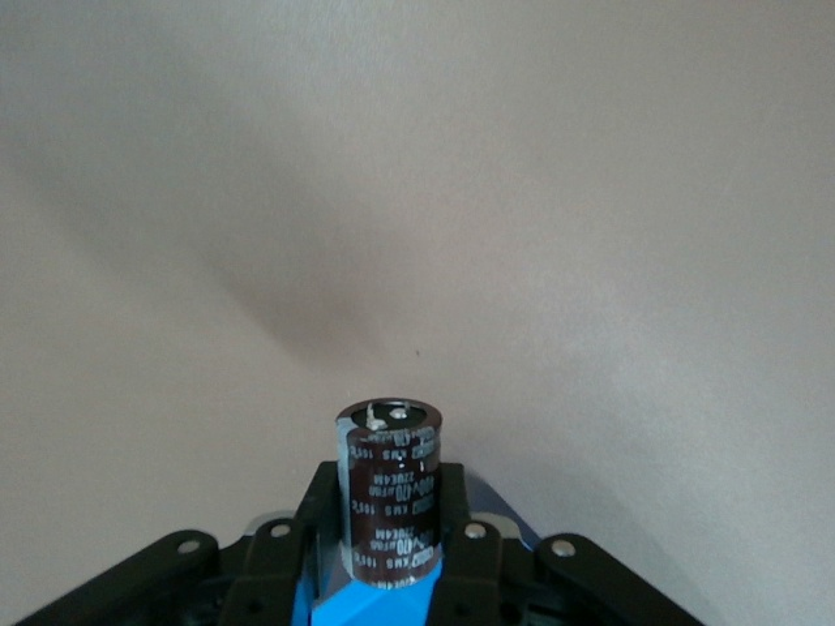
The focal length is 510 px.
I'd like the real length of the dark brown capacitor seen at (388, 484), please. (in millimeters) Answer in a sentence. At its longest, the dark brown capacitor seen at (388, 484) measures roughly 52mm.
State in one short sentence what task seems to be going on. A gripper is holding a capacitor above a plain pale surface.
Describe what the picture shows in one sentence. A dark brown cylindrical capacitor is held between the black and blue jaws of a gripper, with a plain greyish surface behind it.
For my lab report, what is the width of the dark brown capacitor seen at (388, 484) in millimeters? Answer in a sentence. To fit around the dark brown capacitor seen at (388, 484), the fingers should spread 27mm.
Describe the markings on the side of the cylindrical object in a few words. Pale printed letters and numbers, upside down
